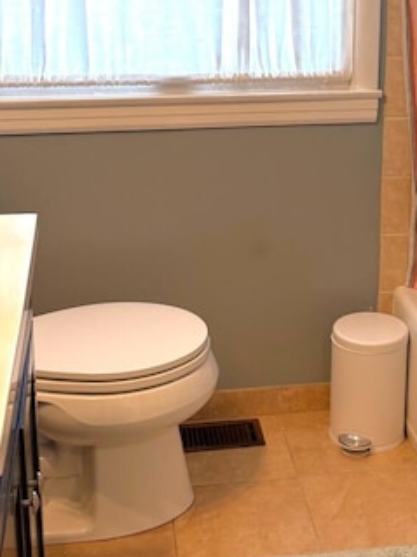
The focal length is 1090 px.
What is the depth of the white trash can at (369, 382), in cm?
285.0
